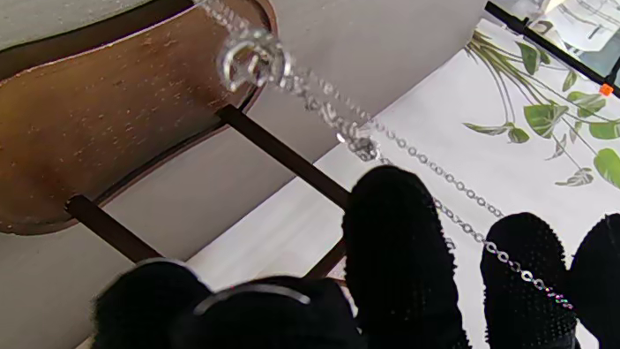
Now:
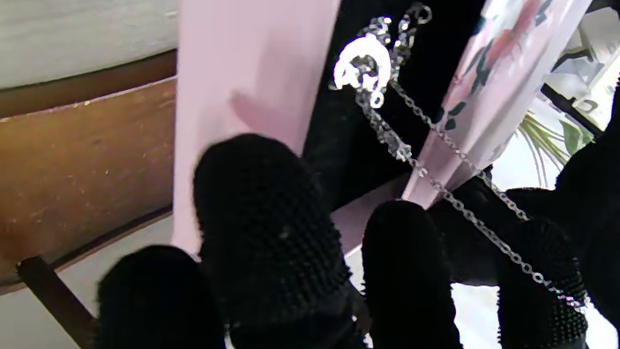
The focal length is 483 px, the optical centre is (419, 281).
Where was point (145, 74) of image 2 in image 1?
[152, 17]
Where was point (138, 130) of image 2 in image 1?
[150, 70]
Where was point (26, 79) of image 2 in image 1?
[59, 28]
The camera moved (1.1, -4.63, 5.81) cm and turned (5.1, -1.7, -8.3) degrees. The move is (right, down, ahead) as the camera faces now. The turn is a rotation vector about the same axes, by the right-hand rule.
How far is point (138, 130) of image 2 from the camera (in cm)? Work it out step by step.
In image 1: (150, 70)
Lens distortion: small
With the camera's turn undone = (150, 70) rotated by (-5.1, 1.7, 8.3) degrees = (206, 89)
Shift in x = 206 - 138 = 68 px
Pixels from centre = 206 - 419 = -213 px
Depth = (focal length * move right - pixels from centre * move ahead) / shift = (483 * 1.1 - (-213) * 5.81) / 68 = (531.3 - (-1237.53)) / 68 = 1768.83 / 68 = 26.0 cm
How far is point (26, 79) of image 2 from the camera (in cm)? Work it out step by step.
In image 1: (59, 28)
Lens distortion: too large to triangulate
Depth by eye: about 21.2 cm
